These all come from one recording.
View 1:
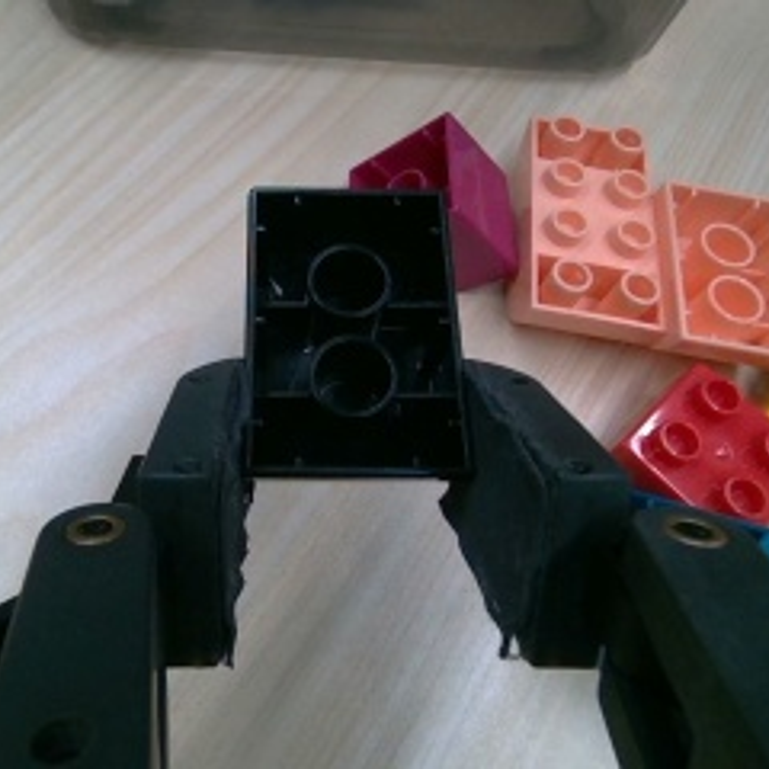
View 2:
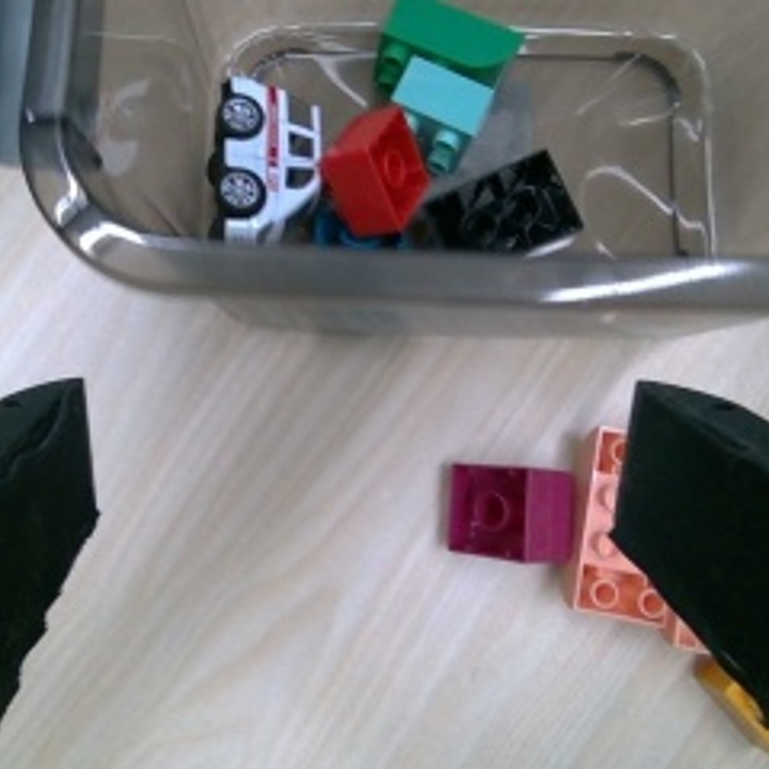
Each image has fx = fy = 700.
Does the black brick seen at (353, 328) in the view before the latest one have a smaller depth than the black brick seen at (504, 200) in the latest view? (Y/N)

Y

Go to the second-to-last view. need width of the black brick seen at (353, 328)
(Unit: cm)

3.1 cm

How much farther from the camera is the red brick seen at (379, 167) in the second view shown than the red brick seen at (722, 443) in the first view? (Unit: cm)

8.4 cm

